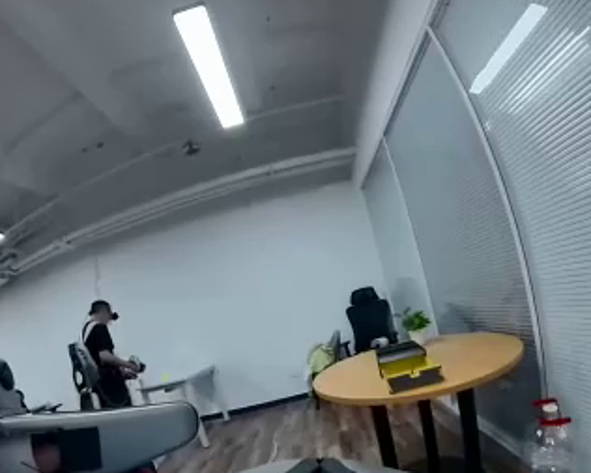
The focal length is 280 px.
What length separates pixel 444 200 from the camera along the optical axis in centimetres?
167.9

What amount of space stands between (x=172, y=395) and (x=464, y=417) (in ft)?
11.544

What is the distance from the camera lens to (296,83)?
131.74 inches

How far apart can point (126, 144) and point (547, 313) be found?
4513 millimetres

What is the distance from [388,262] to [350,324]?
0.868 metres

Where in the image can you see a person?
[103, 359]

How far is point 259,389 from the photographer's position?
3177mm

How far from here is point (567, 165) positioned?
2.506ft

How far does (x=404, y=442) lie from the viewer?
152.4 centimetres

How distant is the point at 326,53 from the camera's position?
299.2cm

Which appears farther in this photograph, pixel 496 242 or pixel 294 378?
pixel 294 378

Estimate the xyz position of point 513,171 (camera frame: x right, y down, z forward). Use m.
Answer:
(0.913, -0.331, 1.046)

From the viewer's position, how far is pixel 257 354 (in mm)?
3297

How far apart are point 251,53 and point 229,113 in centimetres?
93.4

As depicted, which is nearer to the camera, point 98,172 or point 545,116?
point 545,116

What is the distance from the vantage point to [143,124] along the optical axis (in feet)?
11.149

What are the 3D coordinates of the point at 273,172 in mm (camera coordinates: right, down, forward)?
(-252, -746, 3399)

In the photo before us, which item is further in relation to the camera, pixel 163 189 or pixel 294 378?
pixel 163 189
